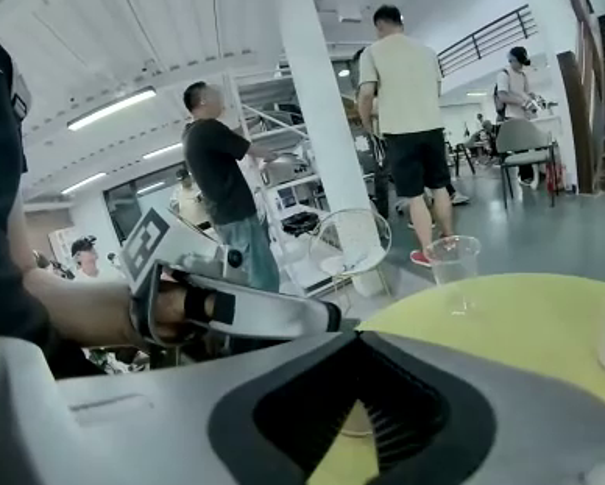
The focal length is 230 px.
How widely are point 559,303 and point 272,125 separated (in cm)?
195.4

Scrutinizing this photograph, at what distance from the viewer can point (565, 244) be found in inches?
33.61

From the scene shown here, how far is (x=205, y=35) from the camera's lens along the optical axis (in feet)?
6.549

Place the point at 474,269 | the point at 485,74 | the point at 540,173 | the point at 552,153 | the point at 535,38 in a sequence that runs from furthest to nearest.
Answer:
the point at 485,74 → the point at 535,38 → the point at 540,173 → the point at 552,153 → the point at 474,269

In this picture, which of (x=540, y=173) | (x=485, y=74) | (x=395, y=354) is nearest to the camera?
(x=395, y=354)

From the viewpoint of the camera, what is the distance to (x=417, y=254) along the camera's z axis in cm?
157.9

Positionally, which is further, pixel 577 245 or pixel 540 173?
pixel 540 173

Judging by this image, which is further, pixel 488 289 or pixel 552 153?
pixel 552 153

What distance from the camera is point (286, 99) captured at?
2.058 metres

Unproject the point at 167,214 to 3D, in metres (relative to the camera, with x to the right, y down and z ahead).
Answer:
(-0.124, -0.023, 0.211)

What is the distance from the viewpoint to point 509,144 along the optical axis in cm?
134.3

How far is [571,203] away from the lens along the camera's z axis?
111.5cm

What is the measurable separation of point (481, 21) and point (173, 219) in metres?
7.761

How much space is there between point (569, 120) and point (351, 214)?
211.9cm

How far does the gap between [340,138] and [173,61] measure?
8.088 ft

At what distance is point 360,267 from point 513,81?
106.96 inches

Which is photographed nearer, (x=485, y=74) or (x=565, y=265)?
(x=565, y=265)

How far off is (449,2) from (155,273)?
8.382m

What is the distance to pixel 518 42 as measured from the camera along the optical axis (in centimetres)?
281.4

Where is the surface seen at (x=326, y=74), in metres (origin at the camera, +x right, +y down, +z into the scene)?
(0.121, -1.193, 1.432)

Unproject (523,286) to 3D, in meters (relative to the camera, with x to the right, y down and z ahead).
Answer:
(0.401, 0.096, 0.318)

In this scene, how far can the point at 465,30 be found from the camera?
3791 mm

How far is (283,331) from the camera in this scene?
0.500 ft
